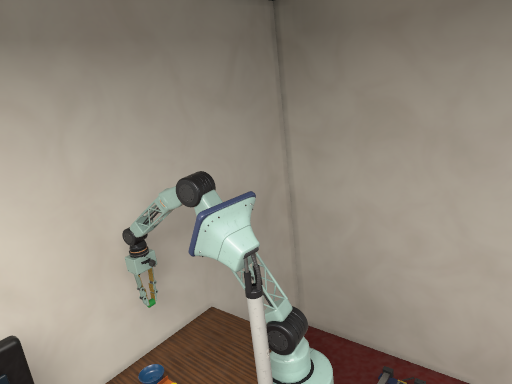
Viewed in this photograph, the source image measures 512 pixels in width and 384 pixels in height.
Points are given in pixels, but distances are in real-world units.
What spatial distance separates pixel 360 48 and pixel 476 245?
143.8cm

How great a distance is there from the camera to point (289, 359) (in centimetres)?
146.3

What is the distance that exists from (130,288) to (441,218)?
1941mm

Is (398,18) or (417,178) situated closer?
(398,18)

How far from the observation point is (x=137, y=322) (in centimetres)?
214.5

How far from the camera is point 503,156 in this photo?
7.168 feet

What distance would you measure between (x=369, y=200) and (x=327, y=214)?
379 mm

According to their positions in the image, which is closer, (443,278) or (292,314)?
(292,314)

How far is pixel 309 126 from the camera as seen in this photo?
290.4 cm

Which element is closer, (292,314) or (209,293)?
(292,314)

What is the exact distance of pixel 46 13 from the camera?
1.63 meters

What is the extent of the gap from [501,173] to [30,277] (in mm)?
2478

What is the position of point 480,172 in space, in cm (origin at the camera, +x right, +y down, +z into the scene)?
(131.6, -11.4, 228.1)

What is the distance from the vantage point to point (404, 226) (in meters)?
2.67

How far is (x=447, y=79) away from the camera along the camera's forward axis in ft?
7.37

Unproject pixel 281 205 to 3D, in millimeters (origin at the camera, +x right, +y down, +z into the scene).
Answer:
(205, 109, 3129)

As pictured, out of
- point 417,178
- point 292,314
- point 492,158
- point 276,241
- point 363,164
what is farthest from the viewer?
point 276,241

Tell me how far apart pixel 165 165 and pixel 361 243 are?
158.8 centimetres

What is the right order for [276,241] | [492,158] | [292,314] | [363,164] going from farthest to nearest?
[276,241] > [363,164] > [492,158] > [292,314]

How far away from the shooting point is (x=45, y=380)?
1.78m

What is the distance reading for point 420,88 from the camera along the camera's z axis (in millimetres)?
2349

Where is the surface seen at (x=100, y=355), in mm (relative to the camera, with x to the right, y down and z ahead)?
(-794, 835, 1986)

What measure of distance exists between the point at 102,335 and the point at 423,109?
2221mm
